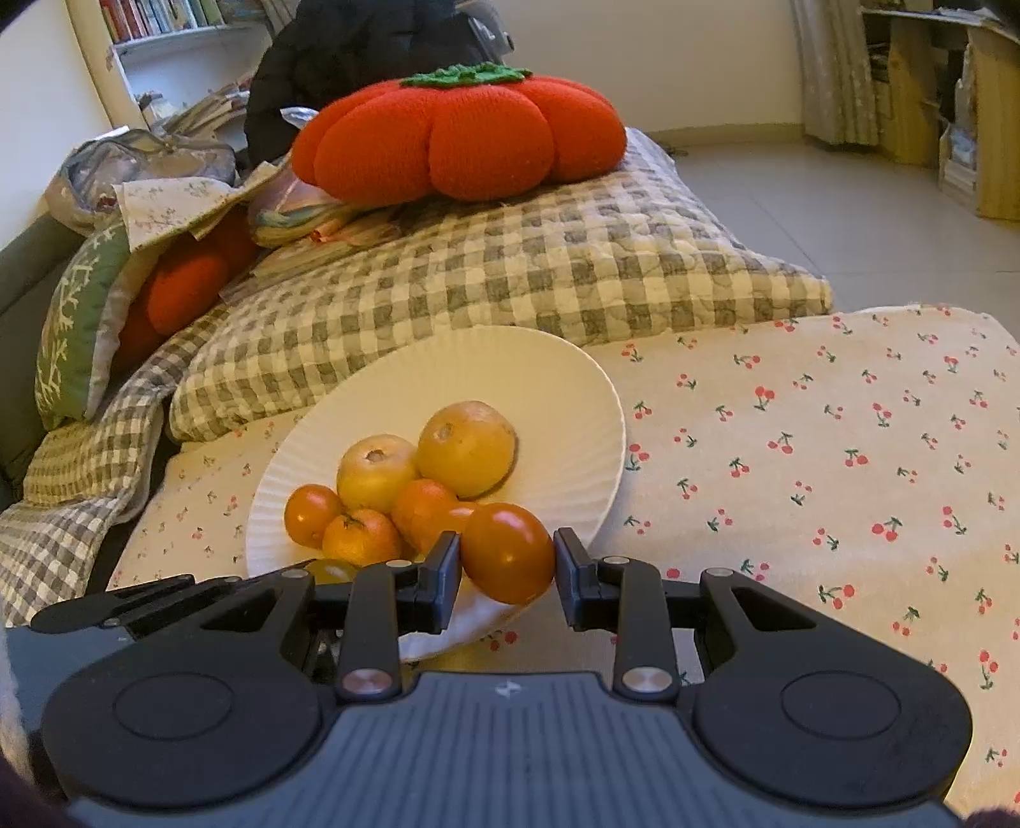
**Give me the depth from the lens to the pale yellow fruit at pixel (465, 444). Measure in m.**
It's about 0.228 meters away.

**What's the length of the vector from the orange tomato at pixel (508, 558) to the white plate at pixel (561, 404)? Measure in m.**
The distance is about 0.128 meters.

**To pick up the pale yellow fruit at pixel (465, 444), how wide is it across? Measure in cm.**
4.9 centimeters wide.

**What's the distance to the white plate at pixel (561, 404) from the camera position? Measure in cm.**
About 24.6 centimeters.

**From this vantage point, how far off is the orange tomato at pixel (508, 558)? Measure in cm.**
13.1 centimeters, roughly.

